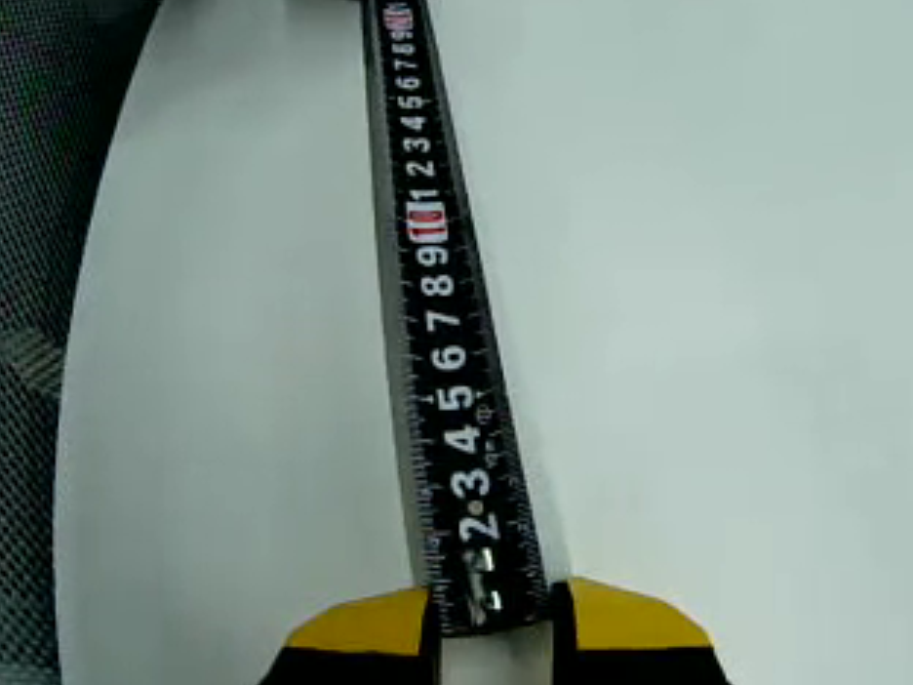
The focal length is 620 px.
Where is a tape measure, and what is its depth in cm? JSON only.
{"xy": [463, 466], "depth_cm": 12.1}
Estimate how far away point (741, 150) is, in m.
0.185
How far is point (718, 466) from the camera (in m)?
0.137
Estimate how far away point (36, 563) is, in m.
0.128
